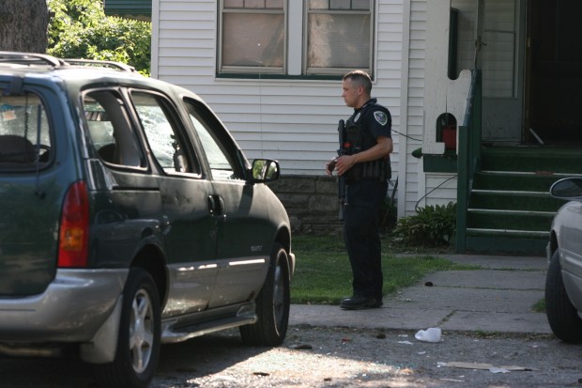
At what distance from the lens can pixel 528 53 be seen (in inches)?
1170

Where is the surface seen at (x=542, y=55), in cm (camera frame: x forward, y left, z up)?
(3531, -406, 223)

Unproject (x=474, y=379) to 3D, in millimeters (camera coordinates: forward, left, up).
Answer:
(12477, -1048, -1056)

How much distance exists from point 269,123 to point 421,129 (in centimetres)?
254

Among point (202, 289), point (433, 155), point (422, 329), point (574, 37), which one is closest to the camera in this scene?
point (202, 289)

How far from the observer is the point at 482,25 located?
28.5m

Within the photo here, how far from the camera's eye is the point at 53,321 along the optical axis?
9.94m

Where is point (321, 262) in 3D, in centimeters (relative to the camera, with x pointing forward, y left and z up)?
(2389, -33, -75)

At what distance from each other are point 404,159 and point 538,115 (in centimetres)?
525

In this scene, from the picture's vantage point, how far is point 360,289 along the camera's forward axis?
56.6ft

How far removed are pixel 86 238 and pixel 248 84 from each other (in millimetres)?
20707

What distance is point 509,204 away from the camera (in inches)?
1021

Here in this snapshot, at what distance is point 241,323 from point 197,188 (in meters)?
1.46

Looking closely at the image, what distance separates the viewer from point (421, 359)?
13.7 m

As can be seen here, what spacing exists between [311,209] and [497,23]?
375cm

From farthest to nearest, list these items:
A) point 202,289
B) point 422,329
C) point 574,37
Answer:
point 574,37, point 422,329, point 202,289

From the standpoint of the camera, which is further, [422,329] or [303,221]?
[303,221]

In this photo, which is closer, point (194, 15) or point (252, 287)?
point (252, 287)

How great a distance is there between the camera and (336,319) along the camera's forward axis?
53.5ft

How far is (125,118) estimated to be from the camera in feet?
37.4

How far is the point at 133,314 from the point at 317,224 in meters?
19.9

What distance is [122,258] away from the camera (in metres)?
10.5

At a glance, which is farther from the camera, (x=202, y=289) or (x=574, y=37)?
(x=574, y=37)
